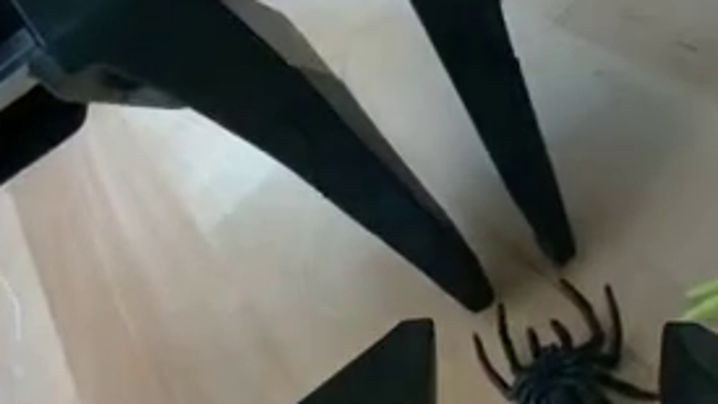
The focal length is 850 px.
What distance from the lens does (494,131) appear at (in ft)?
0.435

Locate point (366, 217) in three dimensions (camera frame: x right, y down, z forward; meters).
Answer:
(0.002, 0.003, 0.138)

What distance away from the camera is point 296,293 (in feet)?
0.555

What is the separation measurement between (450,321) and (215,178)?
0.086 m

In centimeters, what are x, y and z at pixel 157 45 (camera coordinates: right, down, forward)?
(-2.9, -2.3, 12.9)

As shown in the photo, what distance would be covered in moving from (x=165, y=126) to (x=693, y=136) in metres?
0.146

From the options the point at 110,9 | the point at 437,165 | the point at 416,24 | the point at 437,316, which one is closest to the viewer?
the point at 110,9

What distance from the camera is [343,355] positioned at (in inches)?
6.03

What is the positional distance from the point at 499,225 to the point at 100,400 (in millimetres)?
93

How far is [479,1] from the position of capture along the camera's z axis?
128mm

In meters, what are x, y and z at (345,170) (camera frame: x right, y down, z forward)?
(-0.002, -0.005, 0.136)

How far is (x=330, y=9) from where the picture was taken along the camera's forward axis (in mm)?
227

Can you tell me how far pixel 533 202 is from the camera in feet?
0.439

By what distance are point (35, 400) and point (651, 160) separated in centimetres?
14.3

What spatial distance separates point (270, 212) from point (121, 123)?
0.267ft

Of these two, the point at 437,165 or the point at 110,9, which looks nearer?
the point at 110,9

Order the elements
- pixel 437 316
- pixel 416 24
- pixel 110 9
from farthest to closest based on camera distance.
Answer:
pixel 416 24 > pixel 437 316 > pixel 110 9

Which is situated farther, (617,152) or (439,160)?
(439,160)

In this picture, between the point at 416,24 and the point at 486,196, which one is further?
the point at 416,24

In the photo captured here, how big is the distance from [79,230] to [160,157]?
0.028m

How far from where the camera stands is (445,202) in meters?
0.161

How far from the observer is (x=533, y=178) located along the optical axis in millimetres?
133

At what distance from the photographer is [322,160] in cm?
13.6
